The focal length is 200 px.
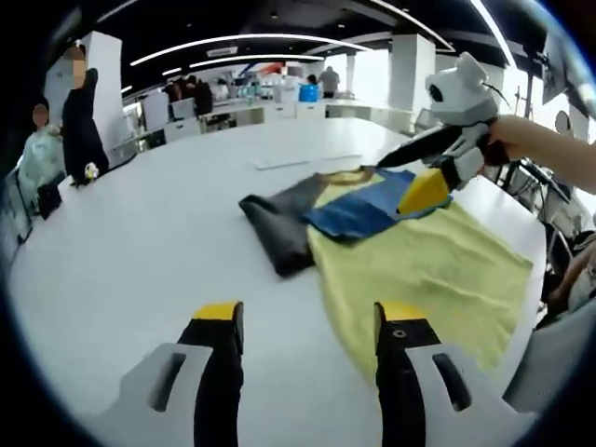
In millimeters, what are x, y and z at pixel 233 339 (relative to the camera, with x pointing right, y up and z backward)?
(-33, -53, -73)

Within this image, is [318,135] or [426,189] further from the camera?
[318,135]

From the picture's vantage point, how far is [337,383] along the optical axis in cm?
12.6

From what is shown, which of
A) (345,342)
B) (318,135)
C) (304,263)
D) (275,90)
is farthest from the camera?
(275,90)

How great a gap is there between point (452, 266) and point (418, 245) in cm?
6.2

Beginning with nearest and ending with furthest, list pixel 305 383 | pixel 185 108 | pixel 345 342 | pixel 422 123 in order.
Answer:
pixel 305 383 → pixel 345 342 → pixel 185 108 → pixel 422 123

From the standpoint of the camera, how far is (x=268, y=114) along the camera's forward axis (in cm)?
204.6

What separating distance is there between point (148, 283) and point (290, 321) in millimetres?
195

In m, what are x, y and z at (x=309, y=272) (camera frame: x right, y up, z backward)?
(0.003, -0.059, -0.221)

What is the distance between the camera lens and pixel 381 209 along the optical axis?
287mm

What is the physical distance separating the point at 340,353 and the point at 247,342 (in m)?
0.088

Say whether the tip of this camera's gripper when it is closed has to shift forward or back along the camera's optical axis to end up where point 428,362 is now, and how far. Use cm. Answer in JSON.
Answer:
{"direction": "back", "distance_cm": 7.5}

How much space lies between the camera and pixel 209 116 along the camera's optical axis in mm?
1820

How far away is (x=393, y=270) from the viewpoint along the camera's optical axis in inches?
8.66

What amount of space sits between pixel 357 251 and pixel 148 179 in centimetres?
59.0

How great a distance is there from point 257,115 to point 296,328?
8.488ft

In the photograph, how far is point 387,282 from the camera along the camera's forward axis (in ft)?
0.686

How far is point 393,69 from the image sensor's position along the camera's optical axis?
2967 mm

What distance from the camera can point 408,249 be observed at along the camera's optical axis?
0.242 m

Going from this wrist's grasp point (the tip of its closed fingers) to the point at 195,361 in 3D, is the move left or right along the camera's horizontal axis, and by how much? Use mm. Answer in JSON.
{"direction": "left", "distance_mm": 40}

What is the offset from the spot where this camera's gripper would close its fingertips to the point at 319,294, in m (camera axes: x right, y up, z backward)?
(0.017, -0.028, -0.077)

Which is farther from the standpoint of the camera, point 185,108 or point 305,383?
point 185,108

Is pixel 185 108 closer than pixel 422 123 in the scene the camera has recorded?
Yes

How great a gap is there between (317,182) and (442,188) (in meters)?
0.252

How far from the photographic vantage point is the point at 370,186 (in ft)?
1.190

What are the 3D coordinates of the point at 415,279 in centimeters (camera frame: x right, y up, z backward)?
(13.3, -7.2, -20.7)

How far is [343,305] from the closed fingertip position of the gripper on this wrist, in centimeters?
8.4
